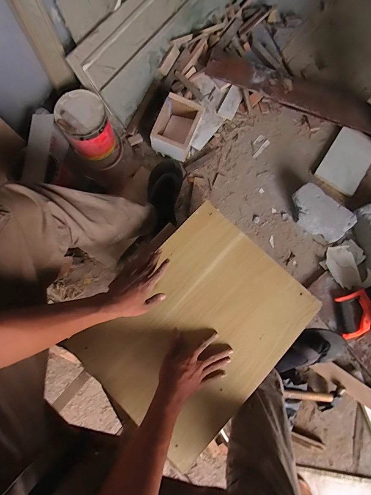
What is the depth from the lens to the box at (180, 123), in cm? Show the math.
Edges: (185, 98), (163, 156)
True span across the line of sight ≈ 20.9 cm
Apparent span = √((185 − 163)² + (156 − 98)²) = 62 px
Focal length ≈ 280 px
Distance from the camera = focal length × true span / apparent span = 280 × 20.9 / 62 = 94.4 cm
